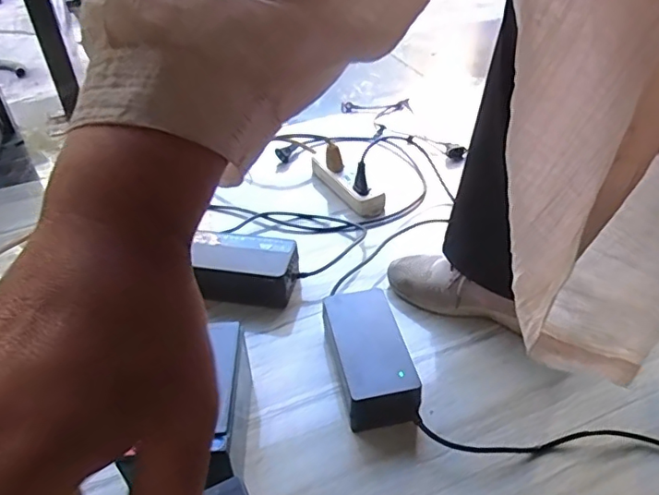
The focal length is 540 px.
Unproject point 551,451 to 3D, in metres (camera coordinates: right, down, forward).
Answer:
(0.228, 0.209, 0.557)

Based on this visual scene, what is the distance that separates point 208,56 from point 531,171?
165mm

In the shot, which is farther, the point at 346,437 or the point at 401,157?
the point at 401,157

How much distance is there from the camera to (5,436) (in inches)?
5.76

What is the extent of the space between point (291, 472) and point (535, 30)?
0.471m

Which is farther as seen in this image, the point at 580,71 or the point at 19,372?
the point at 580,71

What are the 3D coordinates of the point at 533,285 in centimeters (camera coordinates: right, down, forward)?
(12.2, 2.3, 32.3)

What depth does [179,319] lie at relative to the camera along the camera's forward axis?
0.577 feet

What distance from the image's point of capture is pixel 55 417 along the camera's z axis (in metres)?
0.151

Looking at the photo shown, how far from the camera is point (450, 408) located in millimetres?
599

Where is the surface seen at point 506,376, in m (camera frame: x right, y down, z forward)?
(0.206, 0.150, 0.631)

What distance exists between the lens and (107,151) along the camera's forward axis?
184 mm

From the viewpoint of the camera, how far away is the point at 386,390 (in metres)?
0.554

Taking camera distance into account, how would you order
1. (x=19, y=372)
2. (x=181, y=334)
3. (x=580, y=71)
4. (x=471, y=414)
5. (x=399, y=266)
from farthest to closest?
(x=399, y=266), (x=471, y=414), (x=580, y=71), (x=181, y=334), (x=19, y=372)

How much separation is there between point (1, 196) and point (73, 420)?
978mm

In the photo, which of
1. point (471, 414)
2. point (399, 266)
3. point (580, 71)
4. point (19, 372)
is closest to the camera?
point (19, 372)

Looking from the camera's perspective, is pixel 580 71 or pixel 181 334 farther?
pixel 580 71

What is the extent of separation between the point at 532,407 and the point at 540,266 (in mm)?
351

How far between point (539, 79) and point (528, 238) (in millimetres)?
98

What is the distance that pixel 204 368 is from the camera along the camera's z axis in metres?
0.177

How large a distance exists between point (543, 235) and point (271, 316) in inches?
18.85

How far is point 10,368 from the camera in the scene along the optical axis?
15.4 centimetres

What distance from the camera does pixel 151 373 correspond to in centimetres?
16.5
